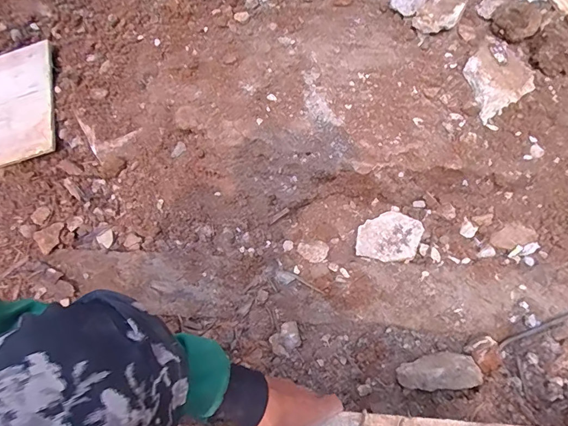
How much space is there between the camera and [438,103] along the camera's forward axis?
2.524 ft

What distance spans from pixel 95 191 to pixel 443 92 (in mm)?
784

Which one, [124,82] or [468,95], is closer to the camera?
[468,95]

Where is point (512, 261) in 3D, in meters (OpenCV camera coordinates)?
(0.430, 0.091, 0.751)

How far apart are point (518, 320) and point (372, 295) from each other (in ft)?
0.82

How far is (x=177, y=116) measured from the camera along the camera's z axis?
867 millimetres

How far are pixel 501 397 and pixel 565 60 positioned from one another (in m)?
0.64

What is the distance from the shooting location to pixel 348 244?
811mm

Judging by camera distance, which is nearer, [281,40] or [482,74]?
[482,74]

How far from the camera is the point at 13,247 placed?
89.9cm

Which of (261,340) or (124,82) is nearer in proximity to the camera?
(261,340)

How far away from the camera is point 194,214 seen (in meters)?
0.86

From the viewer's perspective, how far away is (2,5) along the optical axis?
1109mm

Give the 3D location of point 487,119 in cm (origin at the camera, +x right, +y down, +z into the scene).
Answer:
(38.9, -17.9, 76.3)

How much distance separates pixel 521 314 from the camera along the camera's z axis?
0.70 metres

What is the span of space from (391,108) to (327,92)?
133mm

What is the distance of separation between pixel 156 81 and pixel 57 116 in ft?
0.85

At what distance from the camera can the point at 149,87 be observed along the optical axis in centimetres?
90.3

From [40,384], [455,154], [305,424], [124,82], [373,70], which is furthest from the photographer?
[124,82]

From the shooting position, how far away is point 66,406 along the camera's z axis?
192 millimetres

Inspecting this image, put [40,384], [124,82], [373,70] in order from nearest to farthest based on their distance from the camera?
[40,384]
[373,70]
[124,82]

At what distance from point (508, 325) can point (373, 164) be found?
1.206ft

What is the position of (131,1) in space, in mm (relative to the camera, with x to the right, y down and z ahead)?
(-366, -508, 954)
